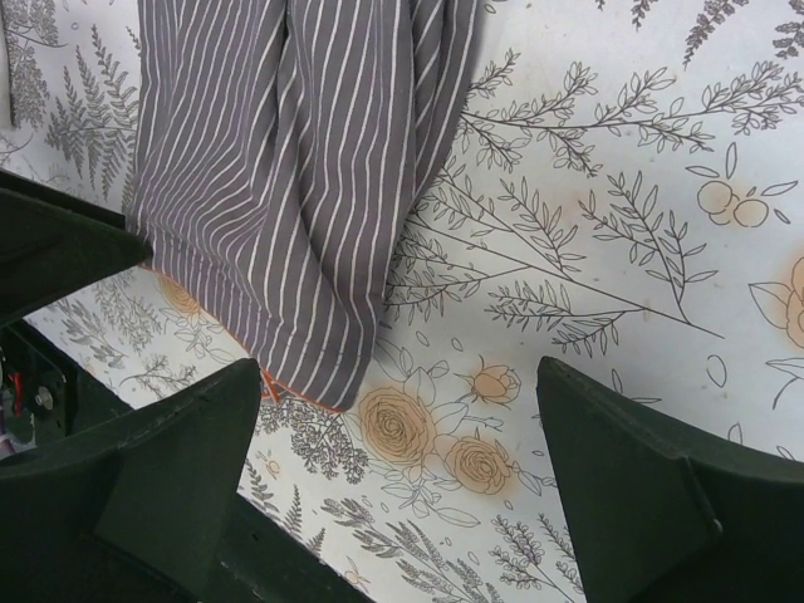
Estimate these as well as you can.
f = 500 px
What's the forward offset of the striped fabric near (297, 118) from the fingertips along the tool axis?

Looks like 8.8 centimeters.

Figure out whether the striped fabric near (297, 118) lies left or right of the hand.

Left, judging by the image.

